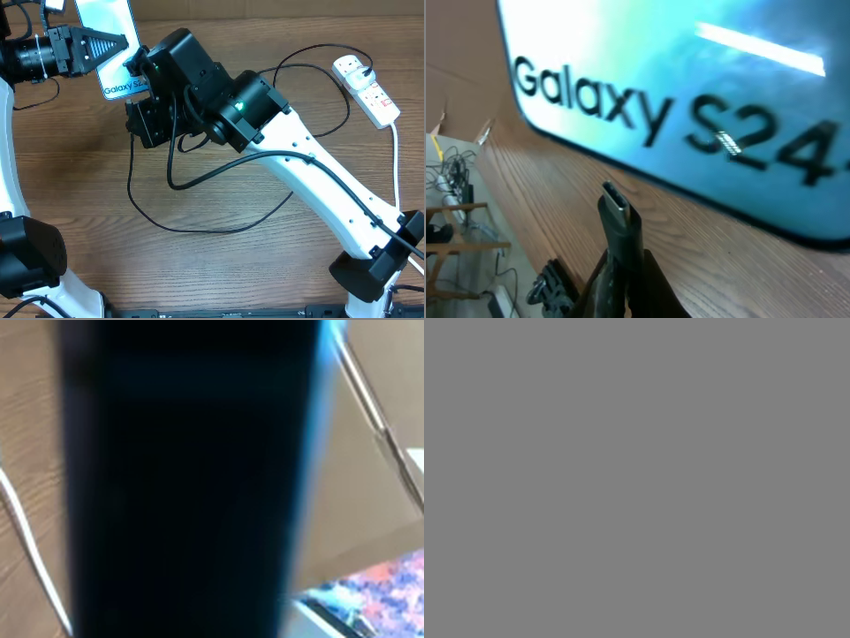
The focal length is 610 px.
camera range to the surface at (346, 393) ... 40.7 inches
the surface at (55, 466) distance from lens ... 34.8 inches
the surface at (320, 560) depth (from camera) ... 44.8 inches
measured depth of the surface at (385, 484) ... 42.4 inches
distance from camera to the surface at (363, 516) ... 43.2 inches
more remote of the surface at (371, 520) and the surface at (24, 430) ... the surface at (371, 520)
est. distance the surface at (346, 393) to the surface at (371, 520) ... 9.0 inches
